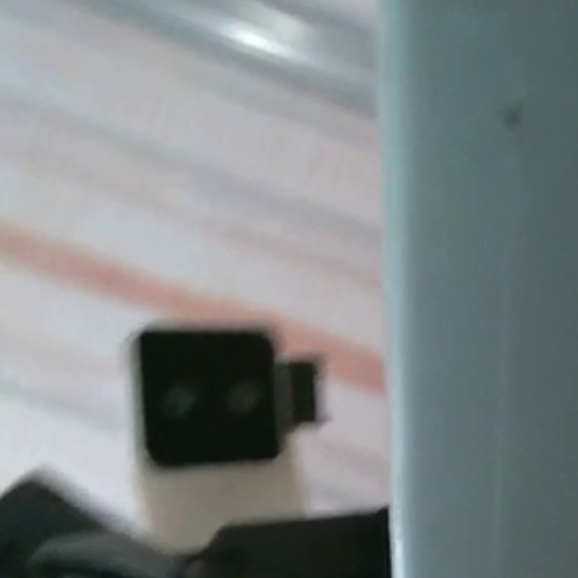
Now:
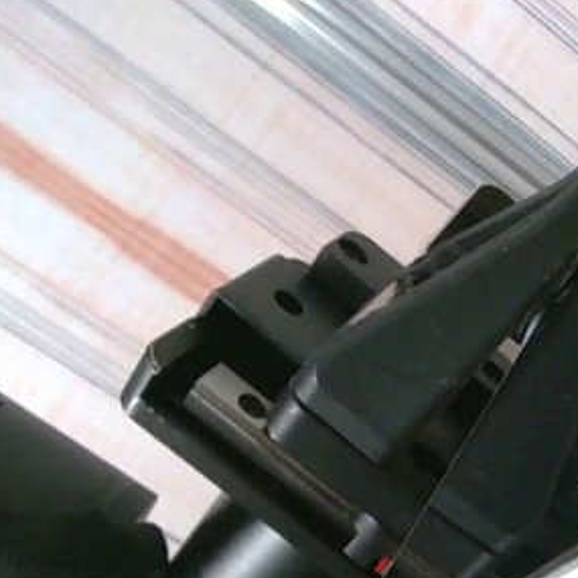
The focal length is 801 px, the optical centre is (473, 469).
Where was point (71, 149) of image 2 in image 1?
[145, 255]
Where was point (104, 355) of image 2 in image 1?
hidden
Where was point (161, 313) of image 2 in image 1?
hidden
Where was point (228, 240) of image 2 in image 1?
[302, 296]
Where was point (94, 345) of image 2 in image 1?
hidden
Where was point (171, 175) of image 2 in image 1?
[236, 251]
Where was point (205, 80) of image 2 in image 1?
[241, 147]
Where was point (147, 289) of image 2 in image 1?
hidden
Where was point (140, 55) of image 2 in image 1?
[178, 145]
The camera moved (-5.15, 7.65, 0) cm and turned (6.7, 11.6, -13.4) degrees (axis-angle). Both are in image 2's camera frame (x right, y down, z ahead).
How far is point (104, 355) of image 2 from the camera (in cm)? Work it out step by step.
Match in image 1: hidden, so can't triangulate
Depth by eye ≈ 65.3 cm
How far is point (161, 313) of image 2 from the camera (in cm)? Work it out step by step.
Match in image 1: hidden, so can't triangulate
Depth by eye ≈ 66.7 cm
